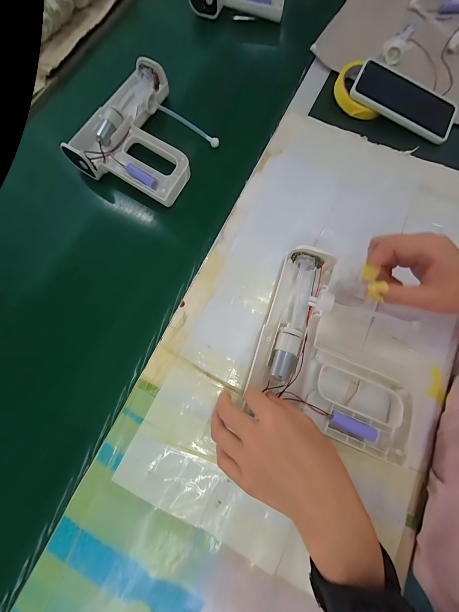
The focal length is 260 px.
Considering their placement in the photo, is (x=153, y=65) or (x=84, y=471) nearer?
(x=84, y=471)

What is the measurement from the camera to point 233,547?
10.69 inches

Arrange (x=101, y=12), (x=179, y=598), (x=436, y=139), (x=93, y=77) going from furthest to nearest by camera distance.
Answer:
(x=93, y=77), (x=101, y=12), (x=436, y=139), (x=179, y=598)

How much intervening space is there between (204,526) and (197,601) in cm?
6.6

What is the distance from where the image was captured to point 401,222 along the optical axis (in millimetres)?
418

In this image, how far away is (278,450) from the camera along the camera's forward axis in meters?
0.210

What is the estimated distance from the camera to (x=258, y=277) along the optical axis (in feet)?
1.149

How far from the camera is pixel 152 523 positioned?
0.891 ft

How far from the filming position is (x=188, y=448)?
0.292 metres

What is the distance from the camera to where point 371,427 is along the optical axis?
11.13 inches

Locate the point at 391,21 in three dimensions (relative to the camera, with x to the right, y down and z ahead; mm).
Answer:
(320, -563, 513)

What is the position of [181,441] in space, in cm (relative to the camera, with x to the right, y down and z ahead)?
(-5.4, 15.3, 29.4)

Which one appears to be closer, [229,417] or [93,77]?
[229,417]

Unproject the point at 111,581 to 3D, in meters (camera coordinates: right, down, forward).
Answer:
(-0.118, 0.275, 0.260)

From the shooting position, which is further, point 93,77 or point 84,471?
point 93,77

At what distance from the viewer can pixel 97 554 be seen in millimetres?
267

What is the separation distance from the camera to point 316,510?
0.636ft

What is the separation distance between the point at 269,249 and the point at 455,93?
55.6 cm

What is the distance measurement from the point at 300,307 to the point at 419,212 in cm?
26.3

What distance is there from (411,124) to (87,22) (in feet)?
2.141

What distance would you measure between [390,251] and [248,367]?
0.646 ft

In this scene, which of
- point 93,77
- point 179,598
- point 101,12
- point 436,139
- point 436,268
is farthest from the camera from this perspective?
point 93,77

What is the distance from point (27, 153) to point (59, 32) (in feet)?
0.884
